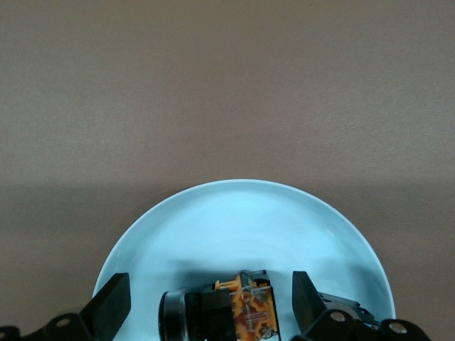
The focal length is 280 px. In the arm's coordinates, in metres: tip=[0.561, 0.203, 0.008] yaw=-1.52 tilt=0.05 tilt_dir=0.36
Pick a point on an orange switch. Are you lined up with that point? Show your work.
Orange switch: pixel (242, 313)
Where the gripper would land: (212, 277)
Offset right in the picture ≈ 0.017 m
Offset up in the picture ≈ -0.013 m
Picture right, in the arm's axes = (cos(yaw), sin(yaw)) = (cos(-1.52), sin(-1.52)) = (0.051, -0.999)
Picture up, in the arm's axes = (-sin(yaw), cos(yaw)) = (0.999, 0.051)
Move = offset right × picture right + offset up × picture up = 0.017 × (0.051, -0.999) + (-0.013) × (0.999, 0.051) = (-0.012, -0.018) m
Target = tip + move = (0.561, 0.203) + (-0.012, -0.018) = (0.549, 0.185) m
Length of the move = √((-0.012)² + (-0.018)²) = 0.022 m
Lined up (within 0.02 m)? 0.022 ≥ 0.02, so no
